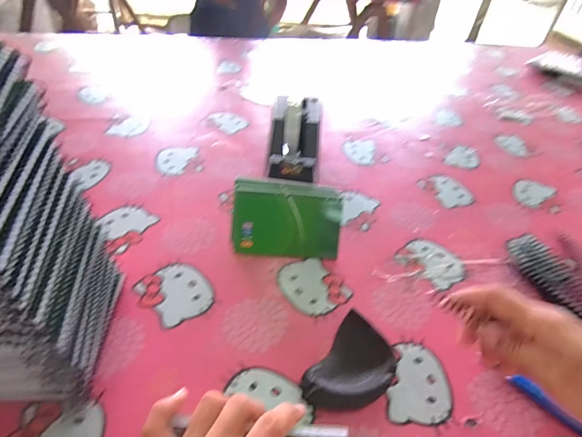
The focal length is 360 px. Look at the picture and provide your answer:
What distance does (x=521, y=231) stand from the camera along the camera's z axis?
0.53 meters

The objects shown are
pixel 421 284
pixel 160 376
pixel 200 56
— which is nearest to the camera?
pixel 160 376

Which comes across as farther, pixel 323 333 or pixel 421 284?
pixel 421 284

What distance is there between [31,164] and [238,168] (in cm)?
34.8

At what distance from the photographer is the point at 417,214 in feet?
1.76

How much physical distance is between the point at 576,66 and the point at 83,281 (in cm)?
129.4

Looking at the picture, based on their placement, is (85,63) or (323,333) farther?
(85,63)

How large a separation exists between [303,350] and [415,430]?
12.2 cm

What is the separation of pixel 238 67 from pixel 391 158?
1.598 feet

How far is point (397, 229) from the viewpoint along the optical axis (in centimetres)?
50.8

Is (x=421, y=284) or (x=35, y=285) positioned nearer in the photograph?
(x=35, y=285)

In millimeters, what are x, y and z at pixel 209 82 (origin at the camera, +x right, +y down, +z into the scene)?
(-190, -313, 836)

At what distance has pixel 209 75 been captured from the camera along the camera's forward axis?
0.87 m

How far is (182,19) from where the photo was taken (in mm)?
2146

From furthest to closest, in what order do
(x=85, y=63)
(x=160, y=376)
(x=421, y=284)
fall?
(x=85, y=63) > (x=421, y=284) > (x=160, y=376)

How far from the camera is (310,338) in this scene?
0.38 metres

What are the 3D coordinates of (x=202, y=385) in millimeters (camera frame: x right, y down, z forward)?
(-83, 156, 338)

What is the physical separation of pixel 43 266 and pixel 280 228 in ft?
0.84

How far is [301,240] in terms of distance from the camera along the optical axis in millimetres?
456

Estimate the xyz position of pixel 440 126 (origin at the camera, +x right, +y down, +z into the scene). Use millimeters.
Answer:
(304, -187, 736)

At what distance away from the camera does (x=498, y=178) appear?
0.62m

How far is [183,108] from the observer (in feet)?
2.37

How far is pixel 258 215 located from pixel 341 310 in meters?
0.15
